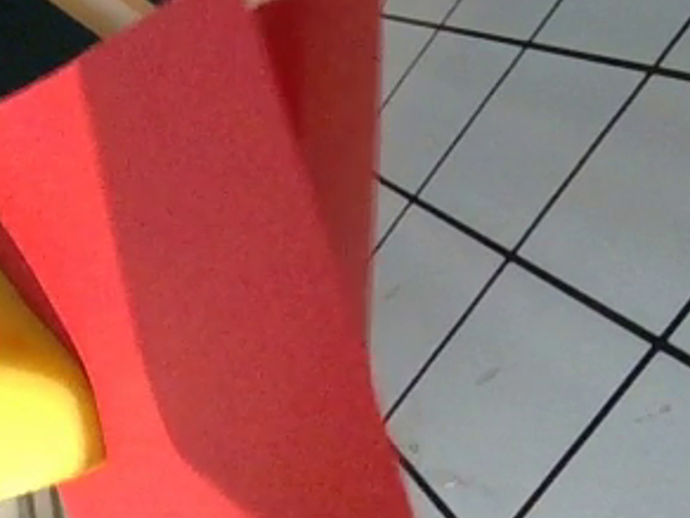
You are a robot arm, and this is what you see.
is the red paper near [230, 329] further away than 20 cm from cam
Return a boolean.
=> False
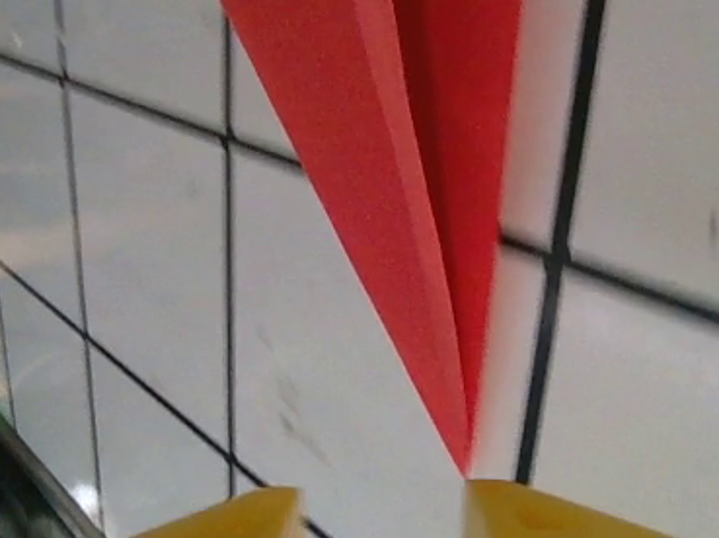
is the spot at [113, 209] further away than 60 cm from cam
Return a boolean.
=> False
